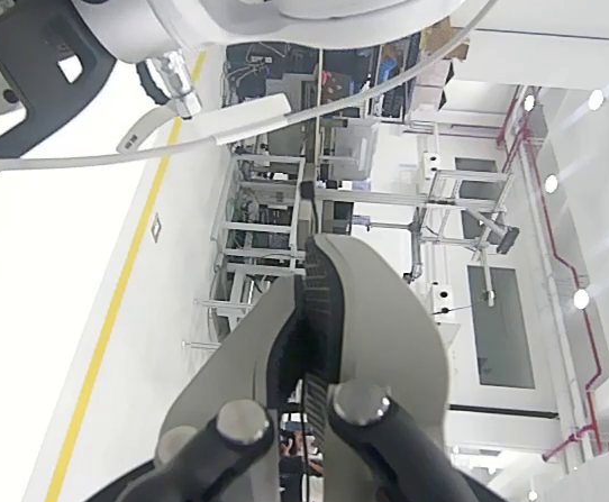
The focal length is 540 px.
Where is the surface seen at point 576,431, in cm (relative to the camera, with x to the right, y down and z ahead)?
(317.9, 207.7, 612.2)

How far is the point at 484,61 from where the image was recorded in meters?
5.628

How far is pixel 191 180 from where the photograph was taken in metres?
3.471

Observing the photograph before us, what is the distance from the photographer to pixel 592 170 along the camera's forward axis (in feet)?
20.855

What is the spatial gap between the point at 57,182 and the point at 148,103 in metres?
0.269

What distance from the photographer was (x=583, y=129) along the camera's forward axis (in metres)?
6.494

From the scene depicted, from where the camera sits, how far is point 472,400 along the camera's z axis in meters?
6.989

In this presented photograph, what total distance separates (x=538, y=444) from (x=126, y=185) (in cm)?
733.3

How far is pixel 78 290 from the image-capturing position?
56.2 centimetres

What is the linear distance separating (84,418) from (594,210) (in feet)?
19.884

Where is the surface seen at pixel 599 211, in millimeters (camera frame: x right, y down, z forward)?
(3434, -444, 6250)

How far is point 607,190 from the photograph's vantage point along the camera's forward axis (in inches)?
247.43

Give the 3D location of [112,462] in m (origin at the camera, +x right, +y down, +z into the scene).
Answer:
(-0.871, 0.992, 2.431)

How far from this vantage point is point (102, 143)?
0.602 m

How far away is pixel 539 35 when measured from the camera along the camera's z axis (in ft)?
17.477
